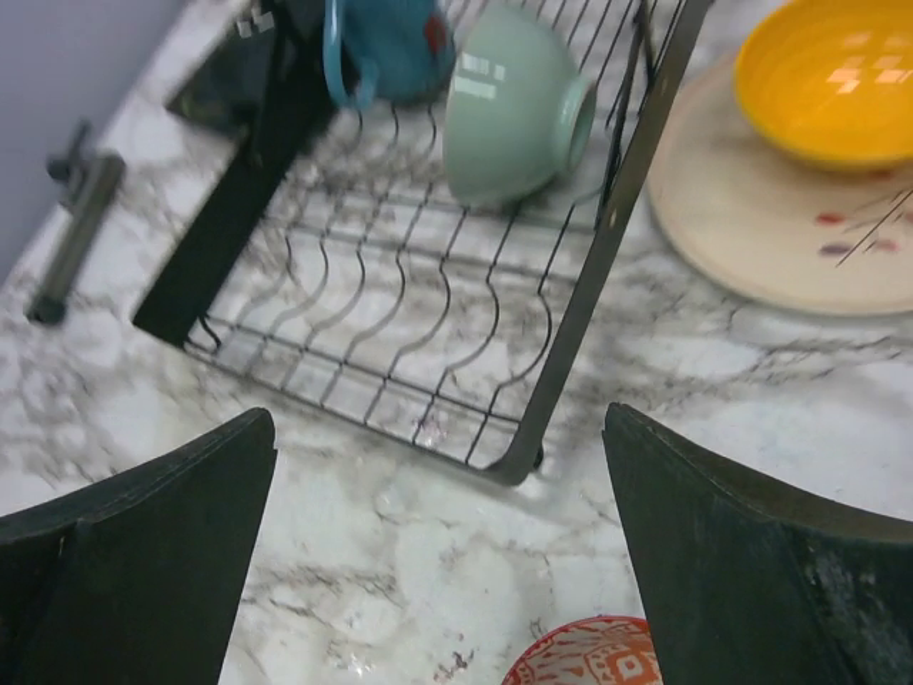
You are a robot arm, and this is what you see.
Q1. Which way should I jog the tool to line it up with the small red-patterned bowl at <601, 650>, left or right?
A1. Right

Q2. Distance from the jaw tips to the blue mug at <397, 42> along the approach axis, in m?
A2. ~0.347m

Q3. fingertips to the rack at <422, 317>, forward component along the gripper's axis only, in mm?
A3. ~184mm

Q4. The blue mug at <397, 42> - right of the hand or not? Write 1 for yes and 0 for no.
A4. 0

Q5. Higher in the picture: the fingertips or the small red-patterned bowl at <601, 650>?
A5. The fingertips

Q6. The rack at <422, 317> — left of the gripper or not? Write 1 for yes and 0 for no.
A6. 1

